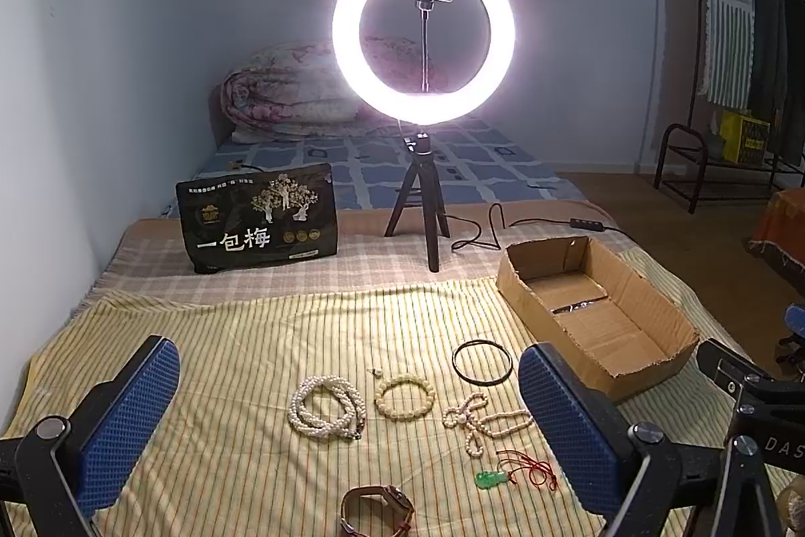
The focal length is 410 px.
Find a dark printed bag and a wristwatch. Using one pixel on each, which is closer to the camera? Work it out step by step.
Dark printed bag: at (251, 218), depth ≈ 60.8 cm
Wristwatch: at (396, 501), depth ≈ 27.5 cm
Depths: 27.5 < 60.8
Closer: wristwatch
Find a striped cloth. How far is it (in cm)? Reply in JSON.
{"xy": [222, 528], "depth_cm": 26.3}
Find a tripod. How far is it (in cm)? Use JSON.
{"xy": [422, 160], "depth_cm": 60.5}
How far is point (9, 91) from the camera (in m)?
0.37
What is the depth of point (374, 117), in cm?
134.0
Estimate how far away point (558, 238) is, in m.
0.55
